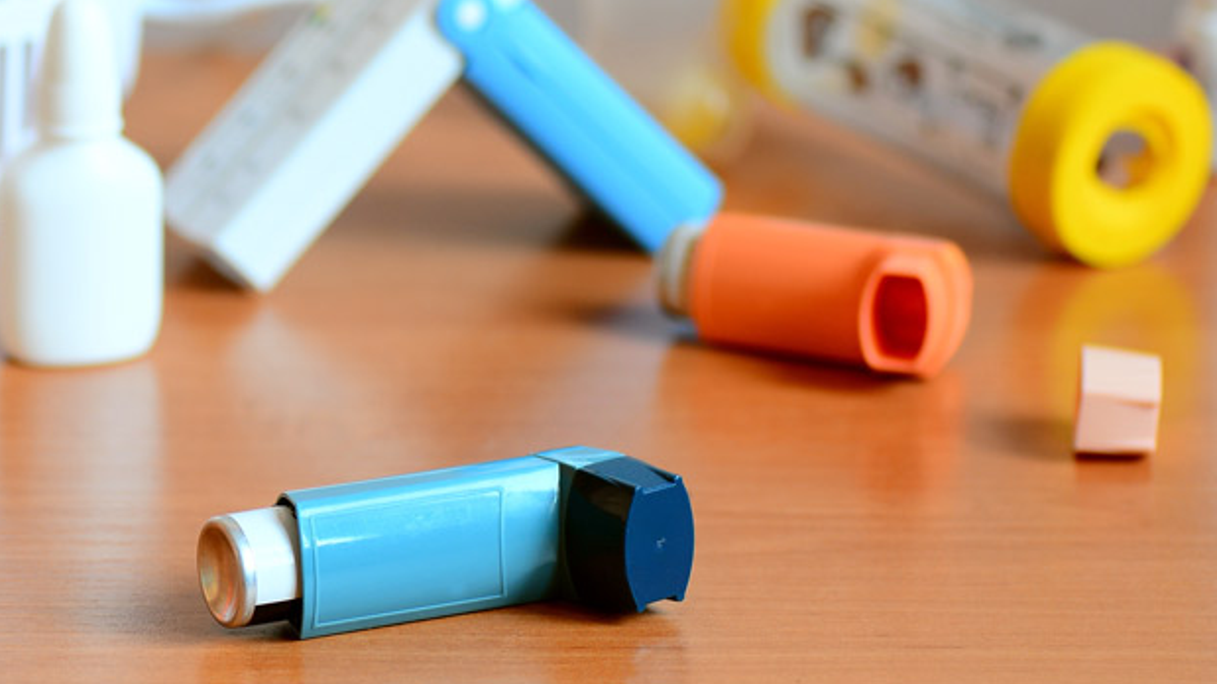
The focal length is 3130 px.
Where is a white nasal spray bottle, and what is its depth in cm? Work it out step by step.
Location: (77, 215)
Opposite edges: (77, 364), (81, 2)
Span in the image = sqrt((81 - 77)^2 + (364 - 2)^2) = 362 px
Real span: about 8.5 cm
Depth = focal length * real span / span in the image = 3130 * 8.5 / 362 = 73.5 cm
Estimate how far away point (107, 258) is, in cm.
73.7
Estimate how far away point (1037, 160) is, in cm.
81.6
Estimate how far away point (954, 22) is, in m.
0.87
